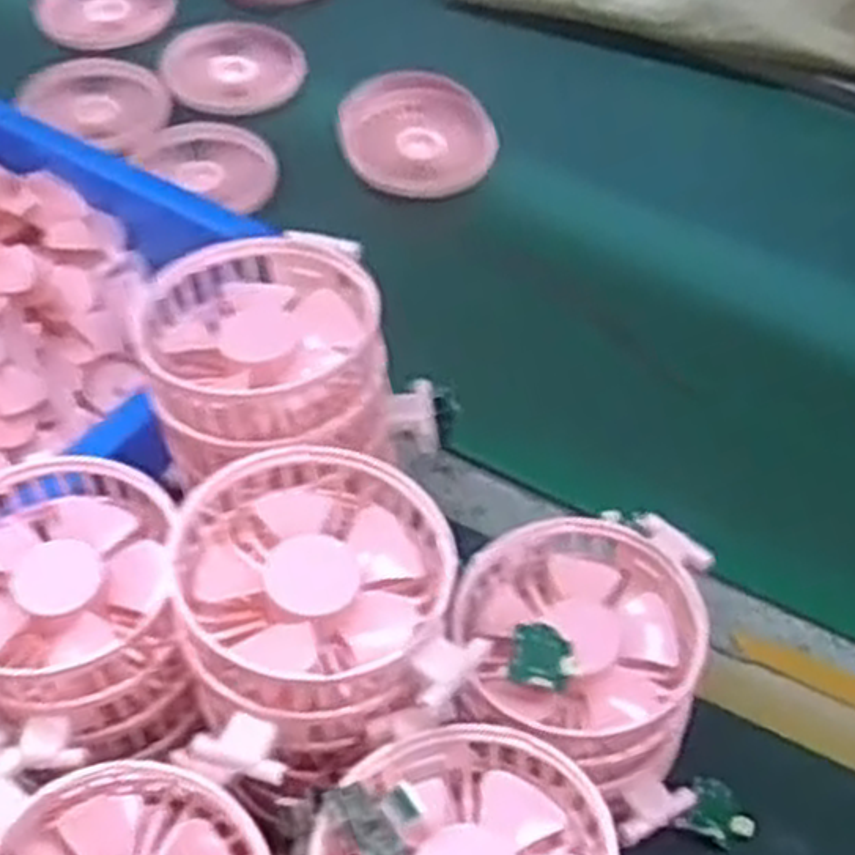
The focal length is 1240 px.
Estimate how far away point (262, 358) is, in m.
0.46
